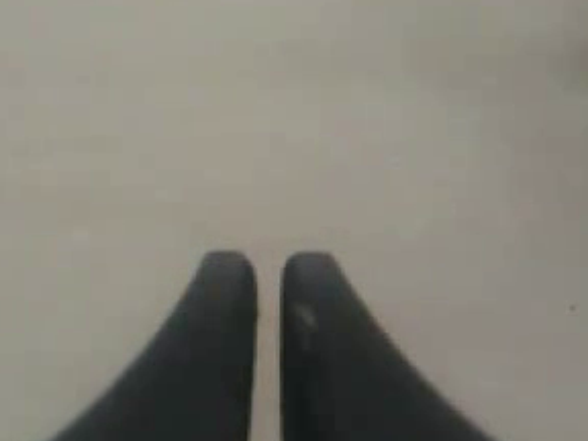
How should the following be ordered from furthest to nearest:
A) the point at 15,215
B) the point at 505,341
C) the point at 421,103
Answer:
the point at 421,103 → the point at 15,215 → the point at 505,341

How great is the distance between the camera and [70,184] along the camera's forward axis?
0.440 metres

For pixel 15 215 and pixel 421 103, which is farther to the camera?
pixel 421 103

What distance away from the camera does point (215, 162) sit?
456mm

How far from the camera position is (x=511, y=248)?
16.35 inches

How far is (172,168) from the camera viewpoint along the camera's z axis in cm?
45.1

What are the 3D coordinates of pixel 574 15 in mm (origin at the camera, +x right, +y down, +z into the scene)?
(162, -118, 572)

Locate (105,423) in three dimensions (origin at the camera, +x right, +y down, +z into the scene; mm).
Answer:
(-15, 16, 84)

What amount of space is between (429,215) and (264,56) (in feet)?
0.494

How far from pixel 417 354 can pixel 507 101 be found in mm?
179

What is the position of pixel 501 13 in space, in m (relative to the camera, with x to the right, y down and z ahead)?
(0.120, -0.119, 0.573)

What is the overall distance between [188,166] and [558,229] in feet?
0.533

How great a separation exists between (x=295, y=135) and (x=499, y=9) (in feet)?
0.587

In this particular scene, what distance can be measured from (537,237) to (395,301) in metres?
0.073

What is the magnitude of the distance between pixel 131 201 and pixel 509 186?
0.544ft

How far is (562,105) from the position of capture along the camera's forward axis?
0.500 m

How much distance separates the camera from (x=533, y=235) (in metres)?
0.421

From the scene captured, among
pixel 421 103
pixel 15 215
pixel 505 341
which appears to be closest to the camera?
pixel 505 341

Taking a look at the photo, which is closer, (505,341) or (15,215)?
(505,341)

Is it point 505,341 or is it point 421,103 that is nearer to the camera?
point 505,341

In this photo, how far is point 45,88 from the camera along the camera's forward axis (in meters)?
0.501

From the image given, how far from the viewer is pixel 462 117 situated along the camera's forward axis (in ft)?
1.601

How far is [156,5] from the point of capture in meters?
0.573
